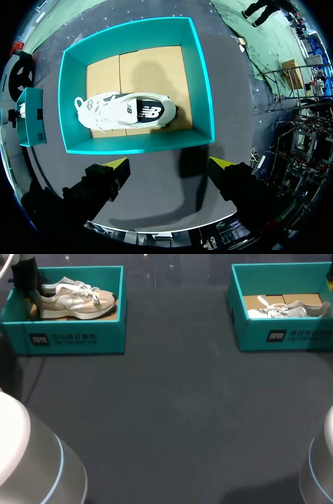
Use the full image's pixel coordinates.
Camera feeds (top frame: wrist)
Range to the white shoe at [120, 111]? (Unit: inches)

9.2 in

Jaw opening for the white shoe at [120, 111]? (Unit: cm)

8.1 cm

